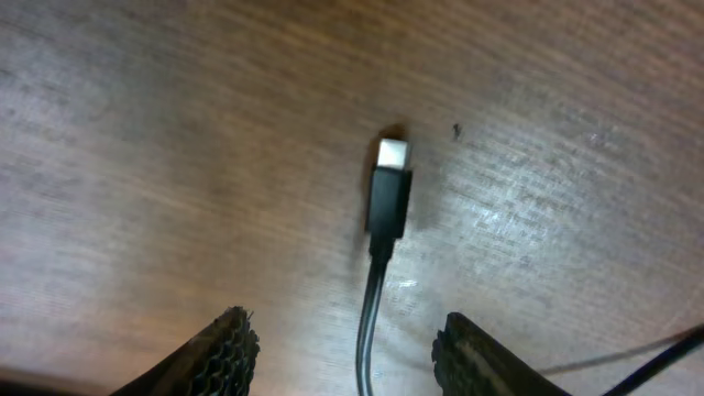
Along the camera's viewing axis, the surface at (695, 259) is 0.109 metres out.
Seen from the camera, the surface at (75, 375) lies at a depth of 0.162 metres.
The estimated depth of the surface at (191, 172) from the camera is 0.096 metres.
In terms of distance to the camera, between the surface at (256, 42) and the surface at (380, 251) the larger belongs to the surface at (380, 251).
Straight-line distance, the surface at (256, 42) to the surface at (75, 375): 0.178 metres.
